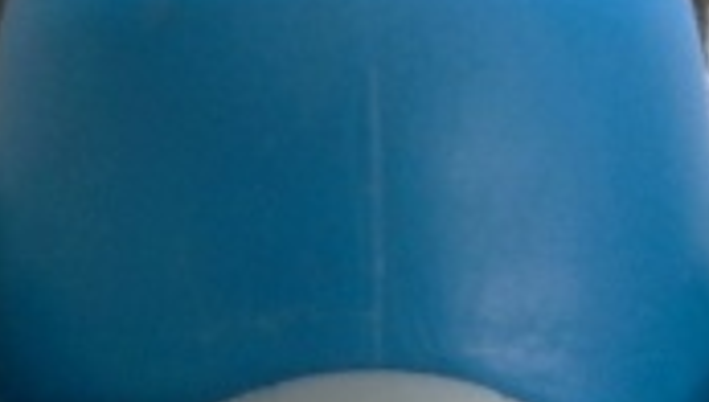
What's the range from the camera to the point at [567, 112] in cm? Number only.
7.0
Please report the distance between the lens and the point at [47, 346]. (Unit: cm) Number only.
6.7
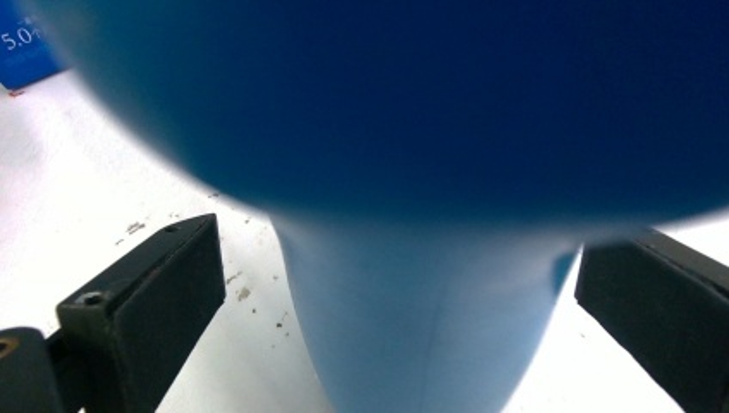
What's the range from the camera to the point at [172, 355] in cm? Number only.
7.2
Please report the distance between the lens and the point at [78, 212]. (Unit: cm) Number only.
19.9
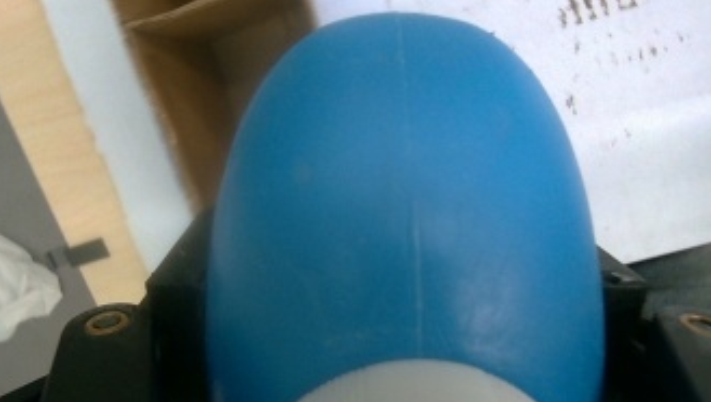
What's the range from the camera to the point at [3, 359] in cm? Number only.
121.8
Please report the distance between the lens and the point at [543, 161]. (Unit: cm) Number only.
7.5
